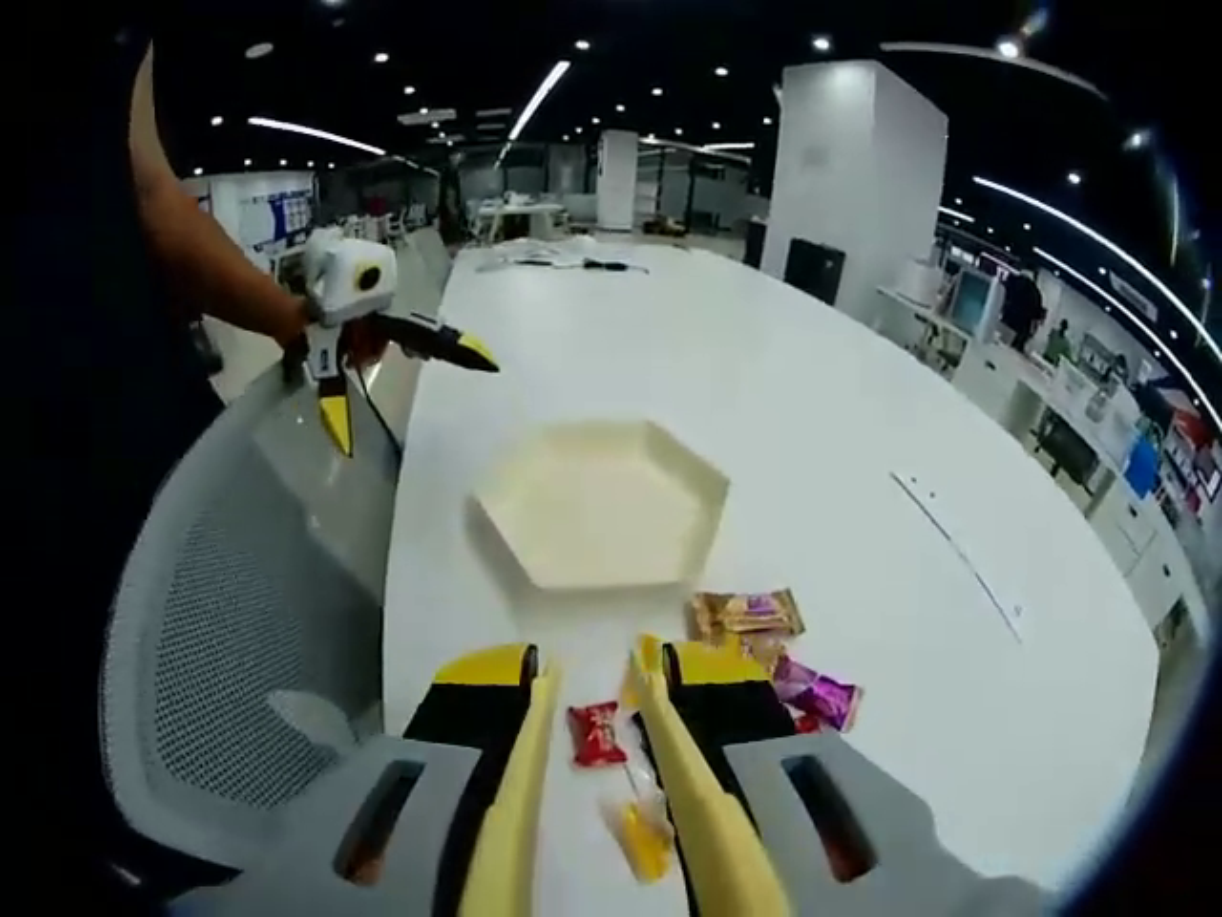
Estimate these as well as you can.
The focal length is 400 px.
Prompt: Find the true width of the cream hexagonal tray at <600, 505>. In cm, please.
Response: 21.0 cm

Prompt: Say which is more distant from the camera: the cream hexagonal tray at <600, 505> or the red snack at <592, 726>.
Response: the cream hexagonal tray

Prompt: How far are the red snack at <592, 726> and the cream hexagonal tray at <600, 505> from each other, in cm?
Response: 19.7 cm

